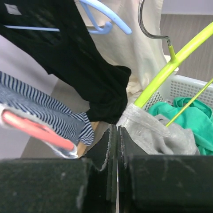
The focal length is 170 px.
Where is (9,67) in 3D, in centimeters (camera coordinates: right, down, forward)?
(-33.8, -13.7, 63.1)

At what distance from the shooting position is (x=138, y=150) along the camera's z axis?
89mm

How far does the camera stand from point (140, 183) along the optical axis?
0.03m

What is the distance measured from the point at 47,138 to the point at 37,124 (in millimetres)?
42

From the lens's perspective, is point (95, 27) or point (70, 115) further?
point (70, 115)

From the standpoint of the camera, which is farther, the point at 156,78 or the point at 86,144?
the point at 86,144

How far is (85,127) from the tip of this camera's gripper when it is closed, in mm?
404

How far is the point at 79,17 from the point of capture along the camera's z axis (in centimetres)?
24.7

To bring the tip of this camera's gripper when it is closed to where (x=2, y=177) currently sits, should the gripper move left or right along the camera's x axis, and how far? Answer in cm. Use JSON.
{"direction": "left", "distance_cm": 2.8}

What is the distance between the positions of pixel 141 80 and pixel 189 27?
1.168ft

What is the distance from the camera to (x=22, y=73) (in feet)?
2.23

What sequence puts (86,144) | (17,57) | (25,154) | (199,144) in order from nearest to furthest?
(199,144), (86,144), (17,57), (25,154)

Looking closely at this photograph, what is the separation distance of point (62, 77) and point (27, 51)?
121mm

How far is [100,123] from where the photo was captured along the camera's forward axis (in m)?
0.66

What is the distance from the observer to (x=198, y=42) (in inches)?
6.46

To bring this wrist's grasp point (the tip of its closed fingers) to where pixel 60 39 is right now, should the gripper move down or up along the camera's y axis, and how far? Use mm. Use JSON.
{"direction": "up", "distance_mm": 142}

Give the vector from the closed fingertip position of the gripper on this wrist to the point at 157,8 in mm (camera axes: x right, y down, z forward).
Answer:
(74, -179, 129)

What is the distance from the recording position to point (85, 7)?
228 mm

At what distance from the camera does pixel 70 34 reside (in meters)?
0.30

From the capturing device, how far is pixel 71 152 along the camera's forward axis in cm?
31.2

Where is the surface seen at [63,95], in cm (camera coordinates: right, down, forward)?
(-18.6, -5.0, 78.2)

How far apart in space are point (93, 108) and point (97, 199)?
1.818ft

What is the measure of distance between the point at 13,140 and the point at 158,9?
694 mm

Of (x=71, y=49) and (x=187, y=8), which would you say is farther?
(x=187, y=8)

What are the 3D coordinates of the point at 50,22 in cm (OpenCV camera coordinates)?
(-9.3, -13.9, 29.6)

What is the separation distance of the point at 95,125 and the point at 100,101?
0.12 m

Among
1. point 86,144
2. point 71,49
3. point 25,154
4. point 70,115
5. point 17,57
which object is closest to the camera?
point 71,49
